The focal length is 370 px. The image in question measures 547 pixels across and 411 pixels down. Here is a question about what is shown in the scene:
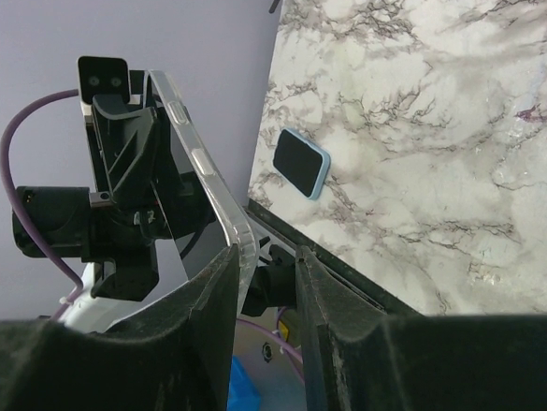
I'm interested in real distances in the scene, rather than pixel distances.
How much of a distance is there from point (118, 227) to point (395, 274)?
29.7 cm

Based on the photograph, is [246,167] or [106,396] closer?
[106,396]

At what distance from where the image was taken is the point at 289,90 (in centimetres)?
65.3

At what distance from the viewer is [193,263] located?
21.2 cm

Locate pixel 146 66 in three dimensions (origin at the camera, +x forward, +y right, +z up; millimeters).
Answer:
(664, -230, 250)

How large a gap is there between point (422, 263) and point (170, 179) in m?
0.275

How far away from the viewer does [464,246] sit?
0.338 m

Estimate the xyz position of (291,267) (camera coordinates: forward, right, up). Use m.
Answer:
(0.564, 0.027, -0.095)

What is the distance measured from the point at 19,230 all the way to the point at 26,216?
0.61 inches

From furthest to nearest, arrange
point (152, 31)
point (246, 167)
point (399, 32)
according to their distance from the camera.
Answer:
1. point (246, 167)
2. point (152, 31)
3. point (399, 32)

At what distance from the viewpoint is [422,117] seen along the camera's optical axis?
0.391m

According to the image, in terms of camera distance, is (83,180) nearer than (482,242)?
No

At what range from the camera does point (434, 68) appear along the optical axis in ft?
1.252

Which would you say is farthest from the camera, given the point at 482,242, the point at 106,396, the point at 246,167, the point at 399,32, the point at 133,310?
the point at 246,167

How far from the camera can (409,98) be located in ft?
1.340

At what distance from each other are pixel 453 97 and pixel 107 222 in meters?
0.357

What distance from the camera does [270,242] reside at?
26.76 inches

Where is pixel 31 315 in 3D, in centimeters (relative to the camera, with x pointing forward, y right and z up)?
(69.2, -45.7, -20.6)

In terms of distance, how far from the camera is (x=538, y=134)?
28.8 cm

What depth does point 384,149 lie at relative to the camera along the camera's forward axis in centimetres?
43.7

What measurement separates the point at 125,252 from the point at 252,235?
26.2 centimetres

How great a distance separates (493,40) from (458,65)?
3.6cm
